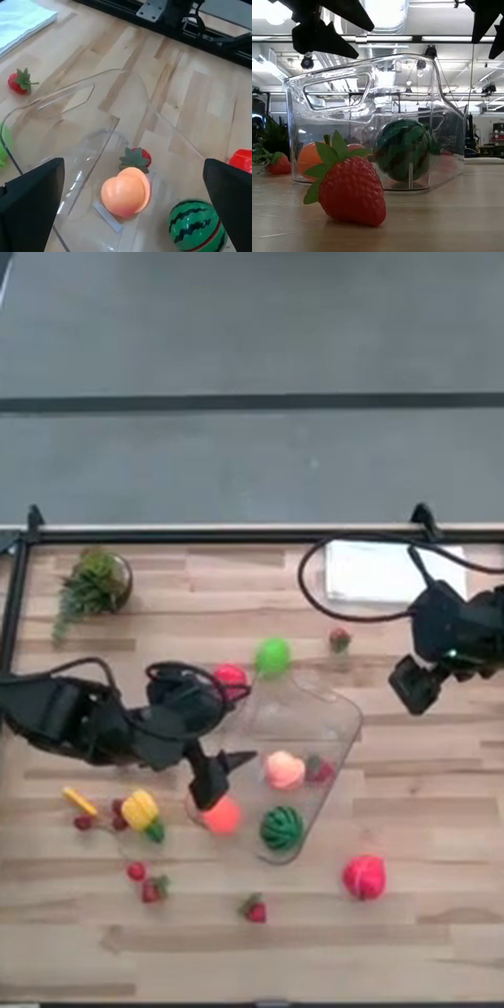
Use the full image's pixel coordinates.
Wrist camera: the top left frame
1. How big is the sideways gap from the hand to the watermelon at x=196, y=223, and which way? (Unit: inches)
right by 2.9 inches
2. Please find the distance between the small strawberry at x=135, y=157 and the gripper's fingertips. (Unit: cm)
18.8 centimeters
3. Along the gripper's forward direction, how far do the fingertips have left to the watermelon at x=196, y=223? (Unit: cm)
8.7 centimeters
